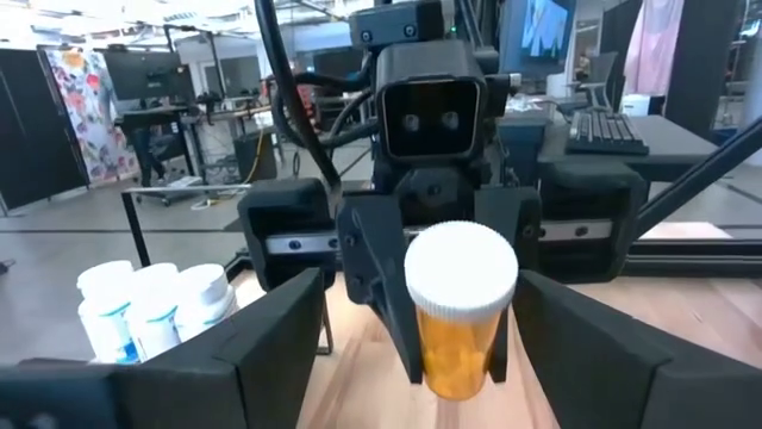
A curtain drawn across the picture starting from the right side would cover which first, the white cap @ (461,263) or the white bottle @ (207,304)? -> the white cap
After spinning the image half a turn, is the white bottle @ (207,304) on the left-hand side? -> no
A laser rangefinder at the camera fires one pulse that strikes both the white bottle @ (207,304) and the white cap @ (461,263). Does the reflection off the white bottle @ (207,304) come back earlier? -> no
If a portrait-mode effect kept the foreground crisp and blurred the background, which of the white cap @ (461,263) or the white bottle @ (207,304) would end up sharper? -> the white cap
